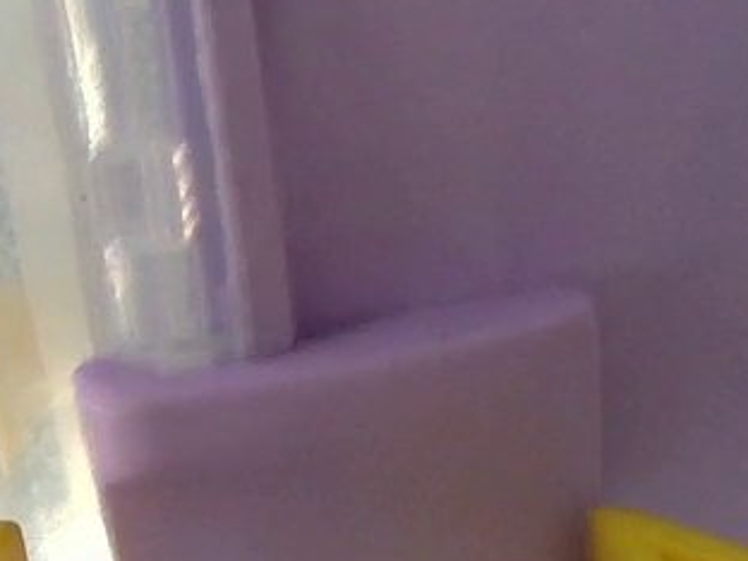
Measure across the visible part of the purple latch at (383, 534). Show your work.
True span ~ 4.4 cm
Edges: (109, 534), (586, 534)
Span in the image = 586 - 109 = 477 px
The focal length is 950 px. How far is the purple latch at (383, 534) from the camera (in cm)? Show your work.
Distance = focal length * true span / span in the image = 950 * 4.4 / 477 = 8.8 cm
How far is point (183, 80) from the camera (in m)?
0.080
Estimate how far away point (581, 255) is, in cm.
9.3
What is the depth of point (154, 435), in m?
0.081
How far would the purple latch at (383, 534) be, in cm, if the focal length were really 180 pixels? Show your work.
Distance = focal length * true span / span in the image = 180 * 4.4 / 477 = 1.7 cm
